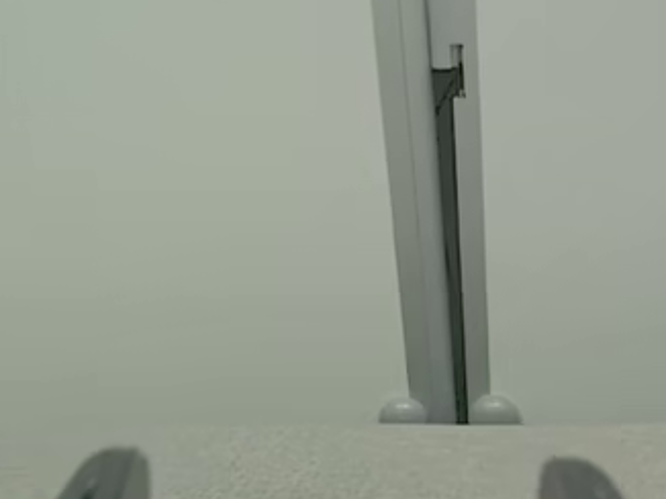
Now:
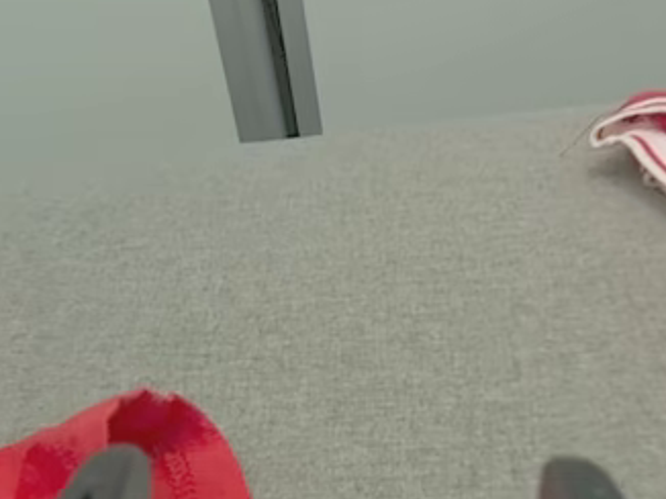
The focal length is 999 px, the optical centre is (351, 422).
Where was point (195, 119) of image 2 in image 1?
[371, 367]
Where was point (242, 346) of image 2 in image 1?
out of view
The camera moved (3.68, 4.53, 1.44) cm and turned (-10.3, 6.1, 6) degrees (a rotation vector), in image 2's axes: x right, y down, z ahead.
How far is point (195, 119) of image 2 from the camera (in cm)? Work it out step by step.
Match in image 1: (371, 367)
Lens distortion: small
Without the rotation = (371, 367) rotated by (10.3, -6.1, -6) degrees = (248, 186)
Parallax in y = 186 - 119 = 67 px
Pixels from centre = 186 - 422 = -236 px
Depth = (focal length * move down - pixels from centre * move ahead) / parallax = (999 * 4.53 - (-236) * 1.44) / 67 = (4525.47 - (-339.84)) / 67 = 4865.31 / 67 = 72.6 cm
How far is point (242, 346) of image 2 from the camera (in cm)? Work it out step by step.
Match in image 1: out of view, so can't triangulate
Depth ≈ 28.9 cm
